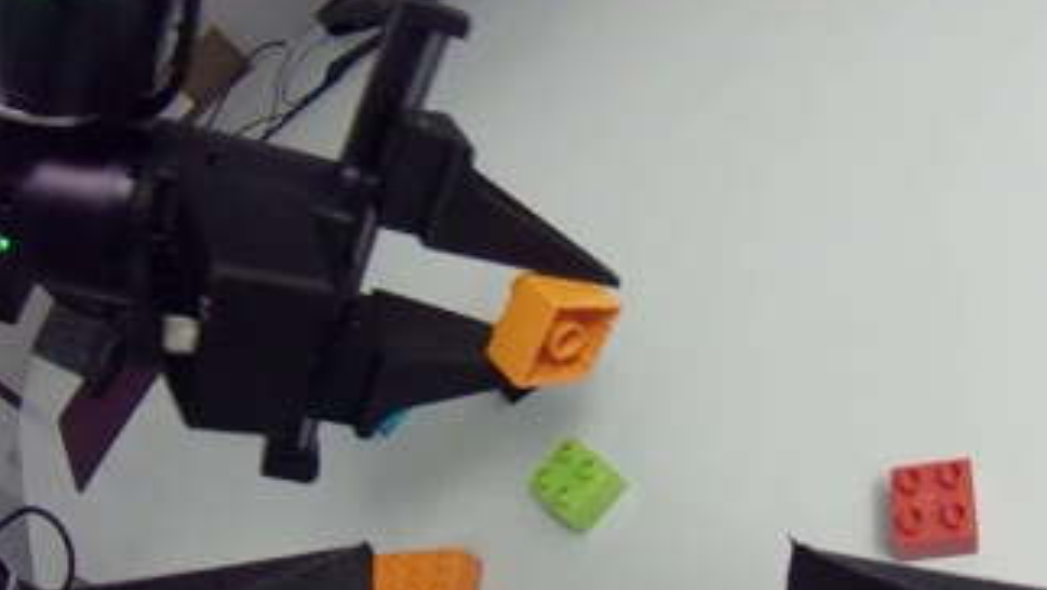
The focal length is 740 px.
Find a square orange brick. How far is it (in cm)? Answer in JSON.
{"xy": [559, 316], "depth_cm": 23.7}
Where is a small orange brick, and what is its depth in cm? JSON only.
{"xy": [429, 578], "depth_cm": 33.4}
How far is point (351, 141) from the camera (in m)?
0.193
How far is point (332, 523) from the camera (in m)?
0.421
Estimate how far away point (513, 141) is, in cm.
57.6
